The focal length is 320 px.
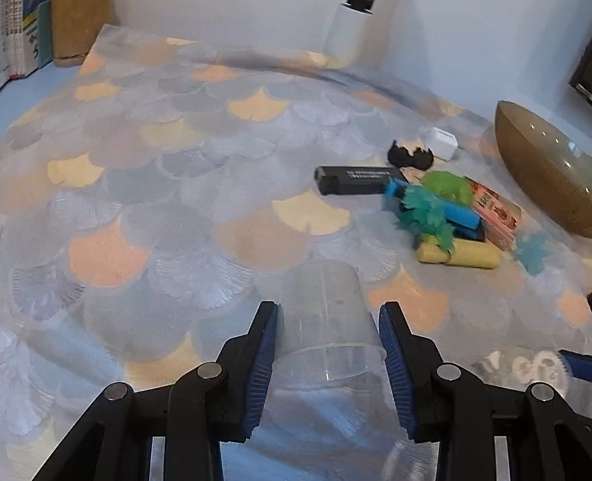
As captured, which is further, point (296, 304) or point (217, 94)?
point (217, 94)

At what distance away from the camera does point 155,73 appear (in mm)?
315

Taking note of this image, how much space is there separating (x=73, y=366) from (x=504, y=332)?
10.44 inches

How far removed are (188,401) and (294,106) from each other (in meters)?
0.286

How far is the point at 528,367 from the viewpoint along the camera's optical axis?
0.149 meters

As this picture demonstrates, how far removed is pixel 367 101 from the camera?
1.098 ft

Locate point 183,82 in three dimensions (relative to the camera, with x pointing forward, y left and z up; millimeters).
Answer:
(310, 128, 172)

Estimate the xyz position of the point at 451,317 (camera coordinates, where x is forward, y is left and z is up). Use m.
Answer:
(0.189, -0.101, -0.052)

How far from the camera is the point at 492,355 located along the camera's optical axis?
169 mm

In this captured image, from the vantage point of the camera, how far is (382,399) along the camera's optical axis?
0.146m

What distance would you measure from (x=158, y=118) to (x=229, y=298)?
192 millimetres

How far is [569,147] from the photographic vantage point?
13.28 inches

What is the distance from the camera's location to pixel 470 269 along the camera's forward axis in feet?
0.728

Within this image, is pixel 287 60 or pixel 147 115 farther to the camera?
pixel 287 60

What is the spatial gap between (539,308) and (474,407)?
221mm

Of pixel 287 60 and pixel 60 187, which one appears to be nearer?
pixel 60 187

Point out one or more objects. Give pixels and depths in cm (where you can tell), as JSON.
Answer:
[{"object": "pencil holder", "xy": [80, 15]}, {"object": "clear plastic cup", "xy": [323, 297]}, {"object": "black bar", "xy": [357, 180], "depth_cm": 24.2}, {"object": "dispenser", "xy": [530, 365], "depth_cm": 15.0}, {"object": "wooden bowl", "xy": [561, 177], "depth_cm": 23.6}, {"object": "scale-patterned cloth", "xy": [148, 203], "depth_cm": 19.6}]

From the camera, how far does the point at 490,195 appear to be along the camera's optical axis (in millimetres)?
267
